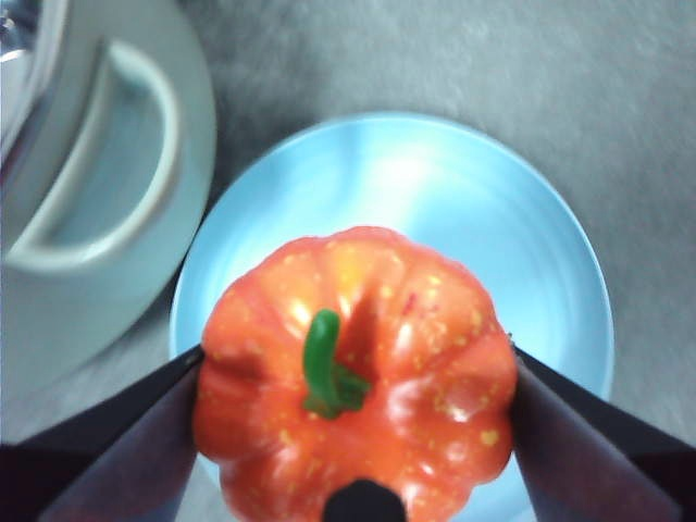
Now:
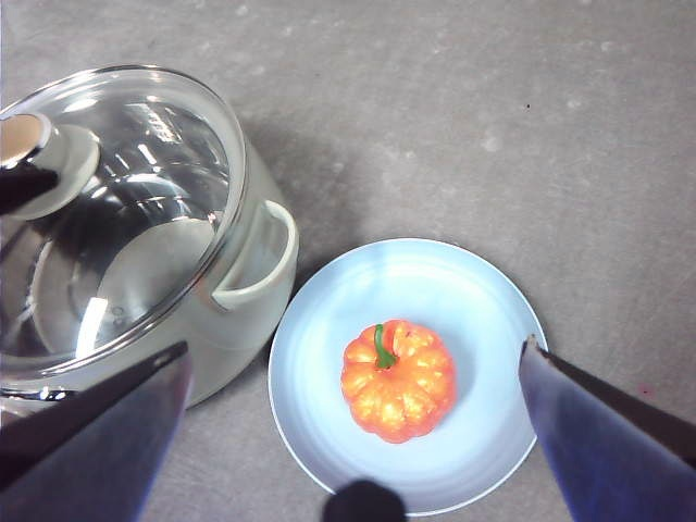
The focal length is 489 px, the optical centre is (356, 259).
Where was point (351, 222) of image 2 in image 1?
[315, 75]
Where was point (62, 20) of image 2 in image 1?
out of view
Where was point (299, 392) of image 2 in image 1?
hidden
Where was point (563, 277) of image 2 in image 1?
[643, 196]
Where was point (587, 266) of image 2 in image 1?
[682, 181]
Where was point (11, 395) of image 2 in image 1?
out of view
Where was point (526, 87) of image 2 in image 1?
out of view
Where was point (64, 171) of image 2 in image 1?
out of view
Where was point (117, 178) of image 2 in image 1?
out of view
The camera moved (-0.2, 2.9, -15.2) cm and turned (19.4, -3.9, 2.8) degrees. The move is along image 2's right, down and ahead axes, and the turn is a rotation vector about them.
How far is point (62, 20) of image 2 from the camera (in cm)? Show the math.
Match in image 1: out of view, so can't triangulate
Depth by eye ~ 66.0 cm
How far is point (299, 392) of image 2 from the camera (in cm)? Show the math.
Match in image 1: hidden, so can't triangulate
Depth by eye ~ 37.0 cm
